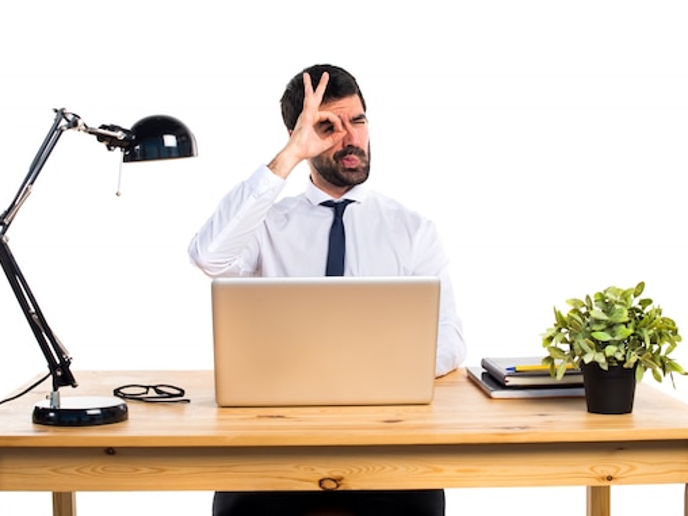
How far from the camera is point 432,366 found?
8.11 feet

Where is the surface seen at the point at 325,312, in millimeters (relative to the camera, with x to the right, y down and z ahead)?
(-41, 120, 2394)

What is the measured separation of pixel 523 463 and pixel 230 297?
28.7 inches

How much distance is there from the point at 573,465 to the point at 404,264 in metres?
1.29

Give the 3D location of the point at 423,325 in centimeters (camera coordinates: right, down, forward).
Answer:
(18, 15, 243)

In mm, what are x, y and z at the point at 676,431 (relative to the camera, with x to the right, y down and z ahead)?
(699, 364, 2272)

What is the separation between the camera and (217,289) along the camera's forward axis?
2.36 meters

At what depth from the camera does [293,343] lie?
7.90 feet

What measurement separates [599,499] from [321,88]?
140 cm

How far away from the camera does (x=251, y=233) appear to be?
2.97 meters

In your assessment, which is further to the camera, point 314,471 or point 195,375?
point 195,375

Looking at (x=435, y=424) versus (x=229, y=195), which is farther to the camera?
(x=229, y=195)

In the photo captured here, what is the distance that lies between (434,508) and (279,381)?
72cm

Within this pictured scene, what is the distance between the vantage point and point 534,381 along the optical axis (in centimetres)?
262

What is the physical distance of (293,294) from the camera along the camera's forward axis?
2.38 m

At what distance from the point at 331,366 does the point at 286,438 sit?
0.90ft

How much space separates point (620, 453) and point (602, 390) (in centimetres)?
16

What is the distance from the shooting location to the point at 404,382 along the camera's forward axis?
2470 millimetres

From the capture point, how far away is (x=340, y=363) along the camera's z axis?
2441 mm

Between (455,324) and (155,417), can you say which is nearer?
(155,417)

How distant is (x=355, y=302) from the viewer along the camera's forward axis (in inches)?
94.4
